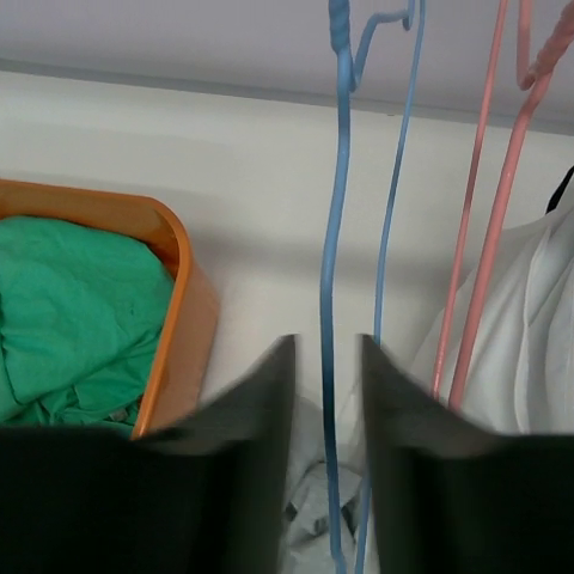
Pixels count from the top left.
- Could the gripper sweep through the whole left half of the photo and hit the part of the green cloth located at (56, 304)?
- yes
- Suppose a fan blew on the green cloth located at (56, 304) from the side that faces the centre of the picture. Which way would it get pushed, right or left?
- left
